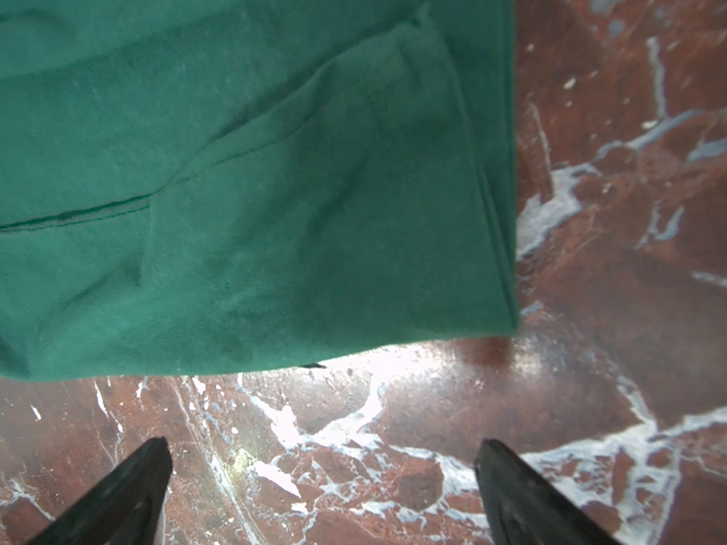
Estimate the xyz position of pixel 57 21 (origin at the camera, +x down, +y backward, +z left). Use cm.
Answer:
(-9.2, -10.8, 11.9)

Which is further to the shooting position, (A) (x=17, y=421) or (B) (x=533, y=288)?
(A) (x=17, y=421)

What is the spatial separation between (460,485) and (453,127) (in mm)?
135

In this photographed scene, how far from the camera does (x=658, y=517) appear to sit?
0.431ft

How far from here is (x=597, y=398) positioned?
0.124m

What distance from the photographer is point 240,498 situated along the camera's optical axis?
0.572ft

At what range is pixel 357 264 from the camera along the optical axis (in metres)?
0.121

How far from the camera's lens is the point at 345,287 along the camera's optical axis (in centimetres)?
12.3

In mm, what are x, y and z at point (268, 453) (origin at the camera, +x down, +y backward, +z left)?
(89, -162, 51)

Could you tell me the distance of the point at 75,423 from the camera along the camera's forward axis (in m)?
0.189

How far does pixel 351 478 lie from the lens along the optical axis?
0.509 ft

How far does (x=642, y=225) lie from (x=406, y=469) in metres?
0.122

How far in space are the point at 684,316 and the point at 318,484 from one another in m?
0.157

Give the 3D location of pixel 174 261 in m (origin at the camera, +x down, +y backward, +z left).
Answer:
(-0.004, -0.120, 0.077)

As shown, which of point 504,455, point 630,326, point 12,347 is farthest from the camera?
point 12,347

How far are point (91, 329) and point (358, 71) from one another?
16.1 cm

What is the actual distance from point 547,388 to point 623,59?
0.323 ft

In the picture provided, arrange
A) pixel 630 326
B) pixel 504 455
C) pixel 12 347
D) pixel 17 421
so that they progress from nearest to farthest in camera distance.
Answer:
1. pixel 504 455
2. pixel 630 326
3. pixel 12 347
4. pixel 17 421

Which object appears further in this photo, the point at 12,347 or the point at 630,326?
the point at 12,347

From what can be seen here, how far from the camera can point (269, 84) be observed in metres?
0.112

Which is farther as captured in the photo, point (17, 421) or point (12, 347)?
point (17, 421)

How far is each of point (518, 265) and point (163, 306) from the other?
143 mm

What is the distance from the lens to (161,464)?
0.273 ft
